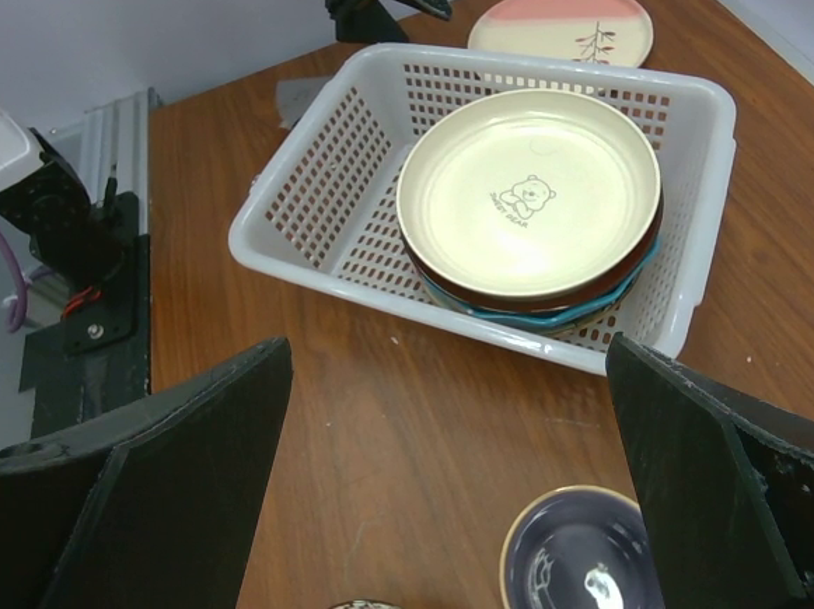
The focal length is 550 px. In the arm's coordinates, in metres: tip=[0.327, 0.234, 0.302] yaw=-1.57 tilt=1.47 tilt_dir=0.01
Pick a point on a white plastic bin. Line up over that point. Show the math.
White plastic bin: at (315, 224)
Going straight down, the gripper lands at: (518, 530)
Gap right in the image ≈ -0.165 m
Gap up in the image ≈ 0.255 m
Image right, in the arm's axes = (cos(yaw), sin(yaw)) = (cos(-1.57), sin(-1.57)) = (0.001, -1.000)
Image up, in the arm's axes = (-sin(yaw), cos(yaw)) = (1.000, 0.001)
Move = gap right × image right + gap up × image up = -0.165 × (0.001, -1.000) + 0.255 × (1.000, 0.001) = (0.255, 0.165) m
Goal = tip + move = (0.327, 0.234) + (0.255, 0.165) = (0.582, 0.399) m
Length of the move = √(0.255² + 0.165²) = 0.304 m
Lined up before the move (within 0.02 m)? 0.304 ≥ 0.02, so no
